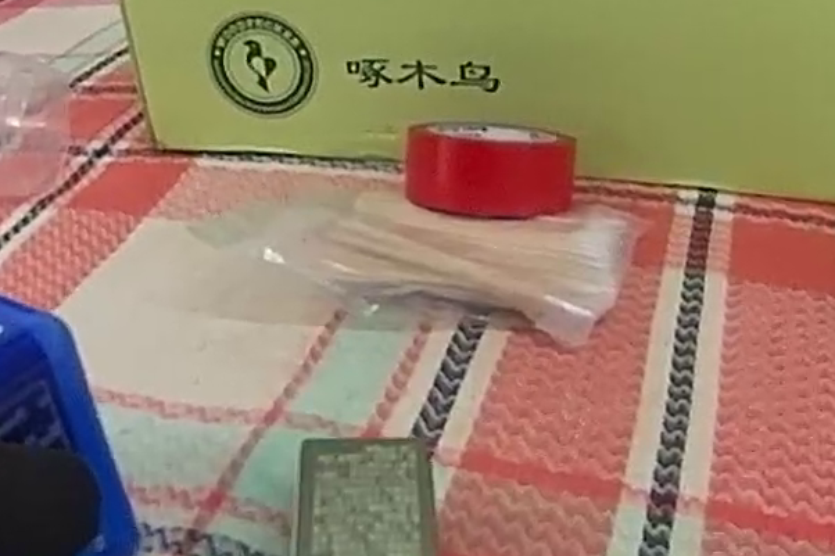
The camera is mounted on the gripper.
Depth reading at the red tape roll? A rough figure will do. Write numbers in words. Twenty-six centimetres
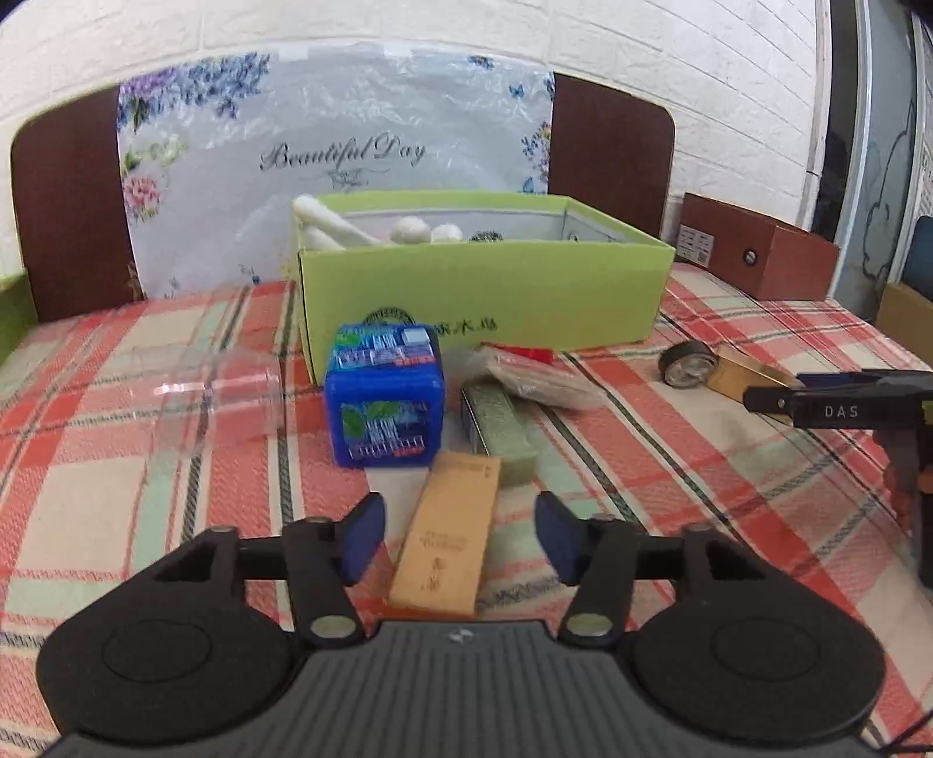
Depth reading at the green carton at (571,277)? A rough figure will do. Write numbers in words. Twenty-eight centimetres
